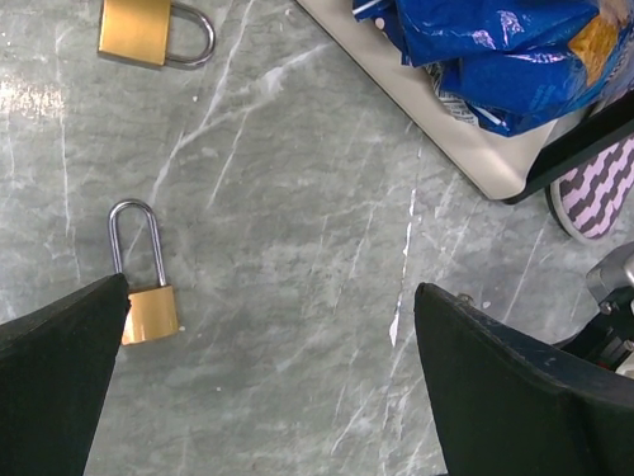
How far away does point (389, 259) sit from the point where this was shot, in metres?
The depth is 0.337 metres.
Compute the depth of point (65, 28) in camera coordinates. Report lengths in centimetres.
Looks like 22.7 centimetres.
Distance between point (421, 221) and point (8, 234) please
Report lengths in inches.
The distance is about 9.8 inches.
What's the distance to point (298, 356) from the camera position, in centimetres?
Roughly 31.2 centimetres.
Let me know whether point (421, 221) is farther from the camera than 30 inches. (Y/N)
N
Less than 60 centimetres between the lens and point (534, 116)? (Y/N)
Y
